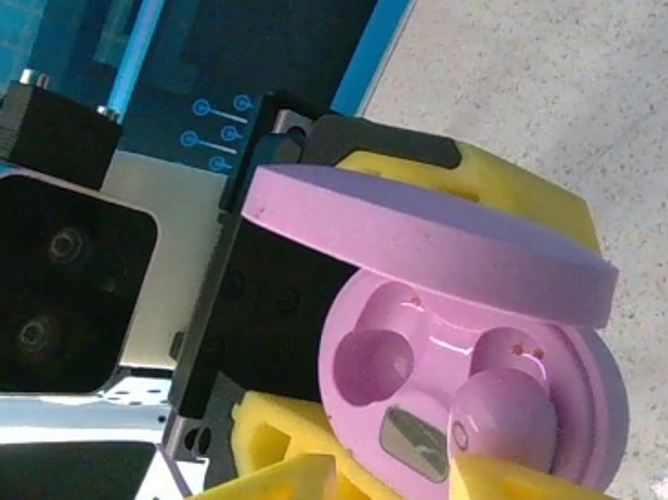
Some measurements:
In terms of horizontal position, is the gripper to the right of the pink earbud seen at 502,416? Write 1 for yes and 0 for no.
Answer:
0
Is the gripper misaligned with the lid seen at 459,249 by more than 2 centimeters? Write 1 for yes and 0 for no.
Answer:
1
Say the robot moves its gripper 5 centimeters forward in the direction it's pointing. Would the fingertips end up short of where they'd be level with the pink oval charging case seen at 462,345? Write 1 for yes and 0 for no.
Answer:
0
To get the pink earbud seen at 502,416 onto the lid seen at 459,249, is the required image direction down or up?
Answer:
Up.
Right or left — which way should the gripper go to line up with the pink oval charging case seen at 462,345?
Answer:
Right.
